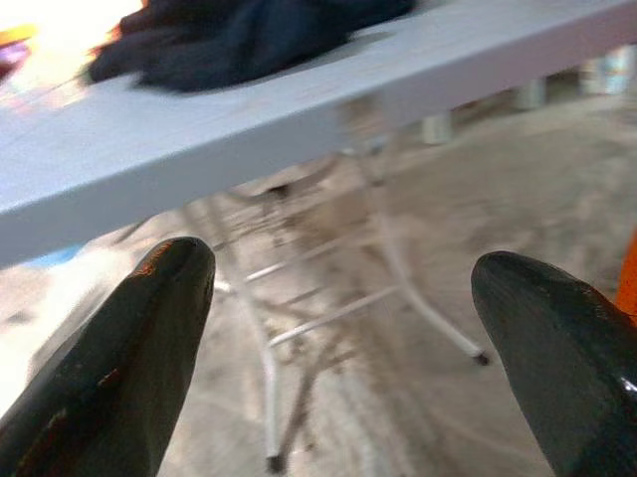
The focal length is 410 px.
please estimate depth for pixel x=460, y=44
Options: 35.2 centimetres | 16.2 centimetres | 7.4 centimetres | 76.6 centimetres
35.2 centimetres
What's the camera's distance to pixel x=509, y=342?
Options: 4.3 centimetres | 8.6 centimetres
8.6 centimetres
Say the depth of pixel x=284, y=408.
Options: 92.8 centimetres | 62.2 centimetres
92.8 centimetres
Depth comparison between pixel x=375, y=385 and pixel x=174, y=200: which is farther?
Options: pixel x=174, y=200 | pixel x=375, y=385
pixel x=375, y=385
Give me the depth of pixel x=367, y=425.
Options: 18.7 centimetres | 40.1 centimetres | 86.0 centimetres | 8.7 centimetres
86.0 centimetres
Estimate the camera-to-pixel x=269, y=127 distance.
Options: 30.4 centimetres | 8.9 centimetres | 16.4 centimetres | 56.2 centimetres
30.4 centimetres
